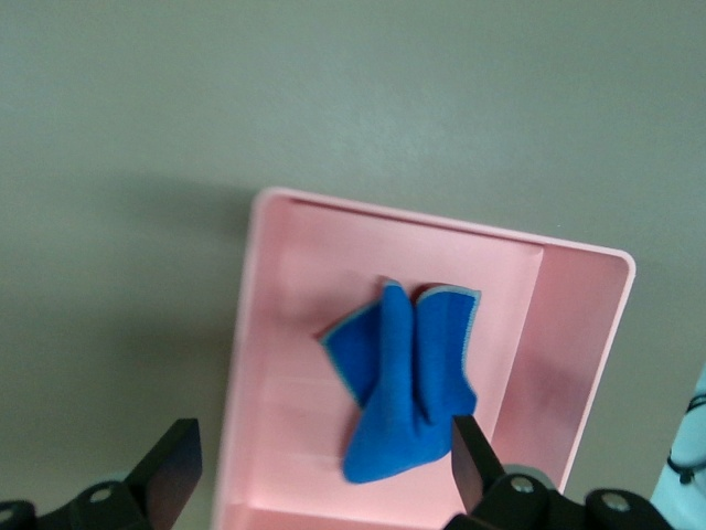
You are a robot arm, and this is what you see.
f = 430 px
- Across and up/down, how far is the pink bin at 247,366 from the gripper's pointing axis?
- Go 0.062 meters left and 0.023 meters down.
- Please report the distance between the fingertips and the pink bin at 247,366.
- Looks like 0.144 meters.
